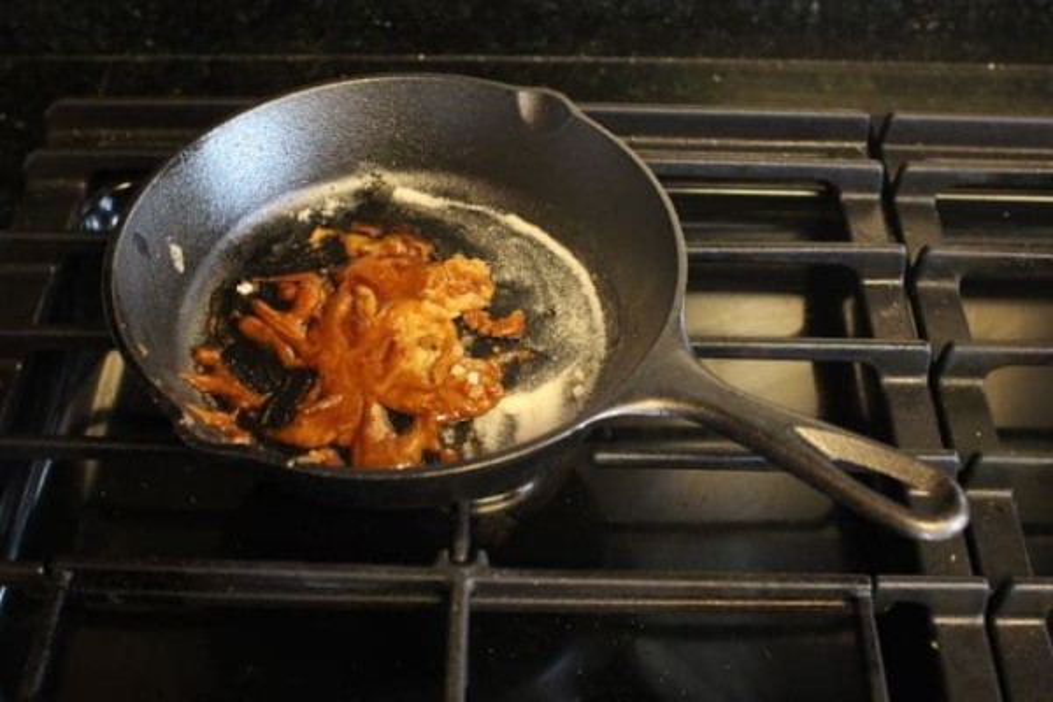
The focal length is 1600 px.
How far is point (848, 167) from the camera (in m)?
0.744
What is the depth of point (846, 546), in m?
0.669
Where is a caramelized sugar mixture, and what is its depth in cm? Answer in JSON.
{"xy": [369, 351], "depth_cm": 70.0}
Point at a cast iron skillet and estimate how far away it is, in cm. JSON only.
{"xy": [490, 174], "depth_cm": 77.3}
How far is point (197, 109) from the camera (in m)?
0.767
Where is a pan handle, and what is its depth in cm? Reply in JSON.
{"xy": [797, 443], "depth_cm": 58.6}
